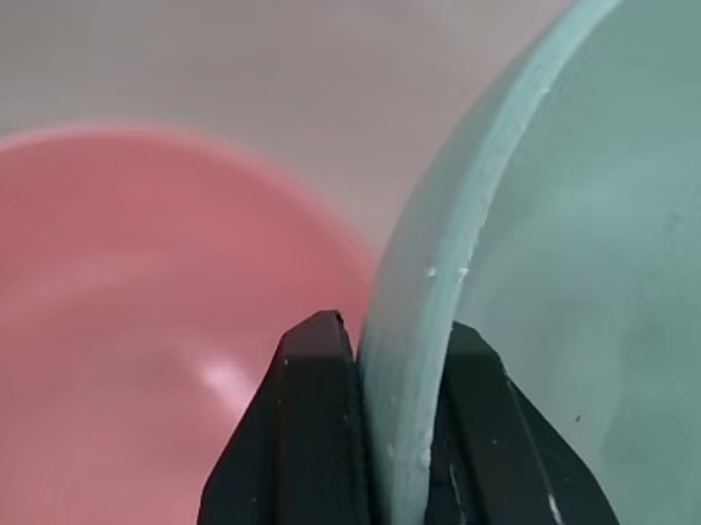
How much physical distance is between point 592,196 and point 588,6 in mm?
58

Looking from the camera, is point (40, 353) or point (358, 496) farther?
point (40, 353)

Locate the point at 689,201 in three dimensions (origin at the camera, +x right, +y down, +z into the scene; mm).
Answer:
(61, -11, 128)

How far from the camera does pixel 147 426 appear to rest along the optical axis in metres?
0.18

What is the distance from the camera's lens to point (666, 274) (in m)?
0.13

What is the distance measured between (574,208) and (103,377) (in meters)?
0.12

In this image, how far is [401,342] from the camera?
6.7 centimetres

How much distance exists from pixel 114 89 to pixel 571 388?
5.73 inches

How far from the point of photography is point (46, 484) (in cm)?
16.9

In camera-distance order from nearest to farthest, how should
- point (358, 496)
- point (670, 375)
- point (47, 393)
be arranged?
point (358, 496)
point (670, 375)
point (47, 393)

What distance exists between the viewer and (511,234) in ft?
0.37

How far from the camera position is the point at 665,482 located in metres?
0.13

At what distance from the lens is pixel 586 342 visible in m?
0.13

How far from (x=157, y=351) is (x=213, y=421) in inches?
0.96

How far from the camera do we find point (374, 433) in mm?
68

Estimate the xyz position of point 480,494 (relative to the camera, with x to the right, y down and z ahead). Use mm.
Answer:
(11, 20, 60)

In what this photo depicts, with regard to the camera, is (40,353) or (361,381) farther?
(40,353)

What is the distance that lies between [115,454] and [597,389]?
0.12 m

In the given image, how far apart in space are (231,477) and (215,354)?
127 millimetres

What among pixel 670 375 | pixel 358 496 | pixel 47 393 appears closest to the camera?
pixel 358 496

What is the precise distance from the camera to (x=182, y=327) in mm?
186

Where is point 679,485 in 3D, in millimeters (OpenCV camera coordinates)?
(61, 42, 133)
